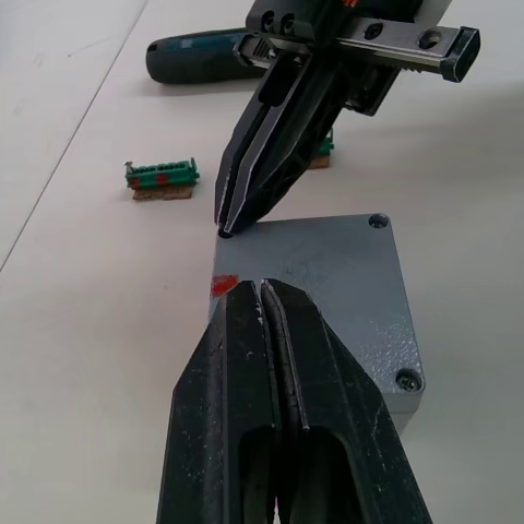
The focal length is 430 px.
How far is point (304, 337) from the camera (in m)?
0.069
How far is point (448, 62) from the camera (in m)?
0.118
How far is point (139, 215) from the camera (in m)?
0.264
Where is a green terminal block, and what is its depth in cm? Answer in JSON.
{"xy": [180, 174], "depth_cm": 25.9}
